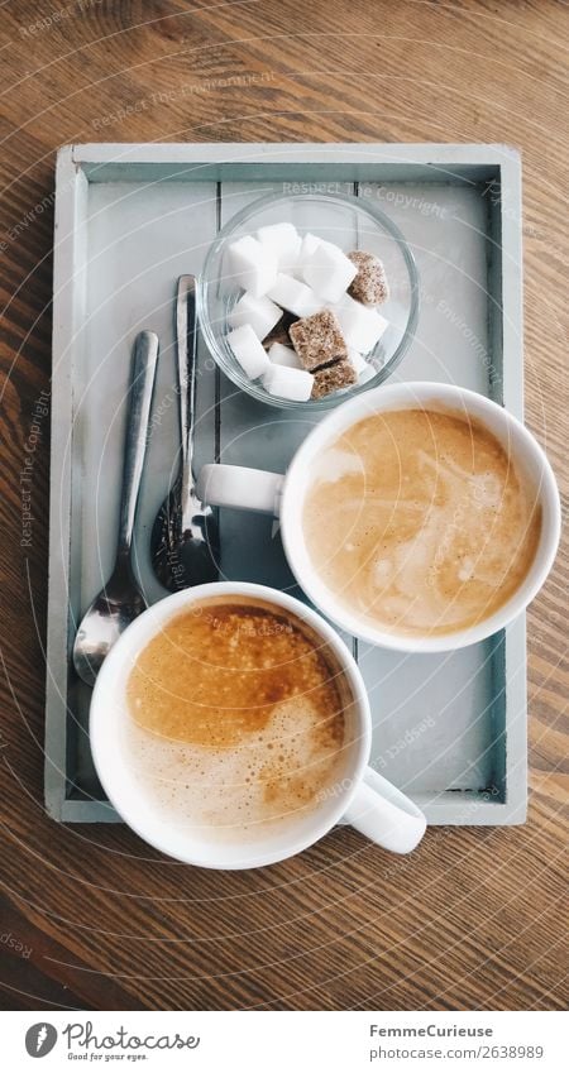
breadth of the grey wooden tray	20.9 cm
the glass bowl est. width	9.2 cm
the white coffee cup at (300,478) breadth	10.4 cm
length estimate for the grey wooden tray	30.6 cm
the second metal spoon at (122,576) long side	15.2 cm
